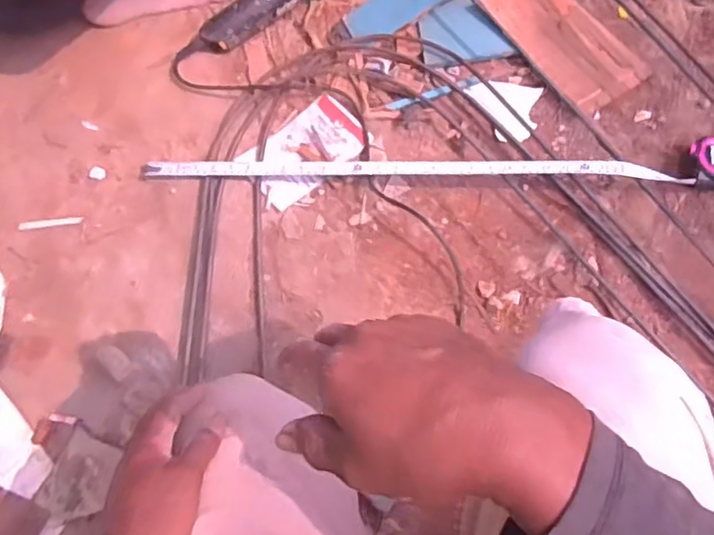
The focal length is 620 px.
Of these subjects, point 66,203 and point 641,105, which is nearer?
point 641,105

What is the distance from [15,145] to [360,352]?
85.2 centimetres

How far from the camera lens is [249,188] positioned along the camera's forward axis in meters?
0.890

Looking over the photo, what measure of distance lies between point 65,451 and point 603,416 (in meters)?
0.707

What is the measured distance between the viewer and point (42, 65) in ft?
3.337

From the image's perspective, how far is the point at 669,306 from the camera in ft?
2.429

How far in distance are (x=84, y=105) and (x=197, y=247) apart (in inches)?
12.02

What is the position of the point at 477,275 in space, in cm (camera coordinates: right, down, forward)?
(16.4, 0.7, 82.3)

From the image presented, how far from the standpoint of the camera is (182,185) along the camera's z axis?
91.7 cm

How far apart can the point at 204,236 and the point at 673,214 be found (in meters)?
0.627

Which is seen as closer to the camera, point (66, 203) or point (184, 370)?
point (184, 370)

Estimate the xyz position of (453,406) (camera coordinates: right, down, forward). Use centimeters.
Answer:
(4.3, 5.6, 27.1)

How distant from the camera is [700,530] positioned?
0.264 meters

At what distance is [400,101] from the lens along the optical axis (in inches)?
35.36

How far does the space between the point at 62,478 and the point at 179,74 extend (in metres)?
0.543

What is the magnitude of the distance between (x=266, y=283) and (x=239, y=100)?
28.3cm

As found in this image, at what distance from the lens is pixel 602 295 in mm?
772

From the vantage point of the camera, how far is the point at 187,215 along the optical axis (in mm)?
906

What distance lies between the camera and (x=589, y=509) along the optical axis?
0.835 ft

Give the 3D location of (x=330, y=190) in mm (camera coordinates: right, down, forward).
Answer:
(-31, -114, 887)
